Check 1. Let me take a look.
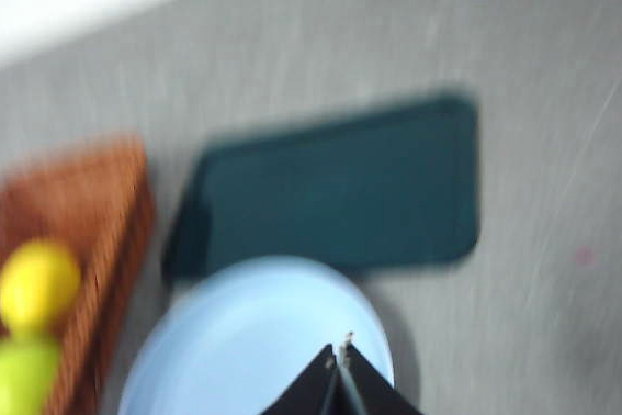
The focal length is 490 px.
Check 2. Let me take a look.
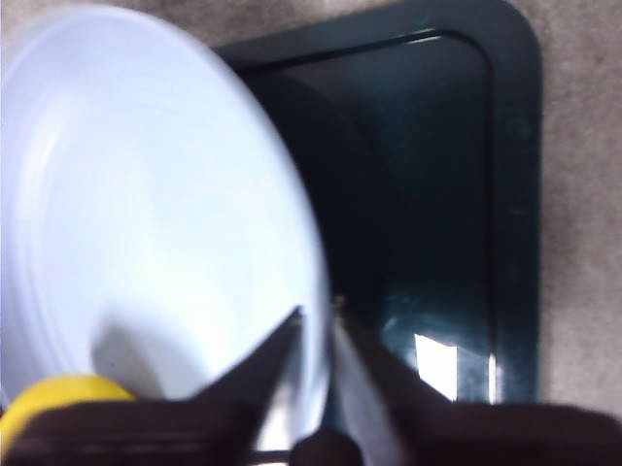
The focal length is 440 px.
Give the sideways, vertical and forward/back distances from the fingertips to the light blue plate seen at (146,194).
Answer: left: 7.3 cm, up: 2.0 cm, forward: 7.5 cm
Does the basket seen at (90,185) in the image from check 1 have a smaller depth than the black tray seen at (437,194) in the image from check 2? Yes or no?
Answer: no
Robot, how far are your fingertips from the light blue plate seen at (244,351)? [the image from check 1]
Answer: 24.9 cm
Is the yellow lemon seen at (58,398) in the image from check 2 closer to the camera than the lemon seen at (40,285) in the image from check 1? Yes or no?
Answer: yes
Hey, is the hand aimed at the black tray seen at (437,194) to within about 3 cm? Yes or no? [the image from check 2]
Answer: no
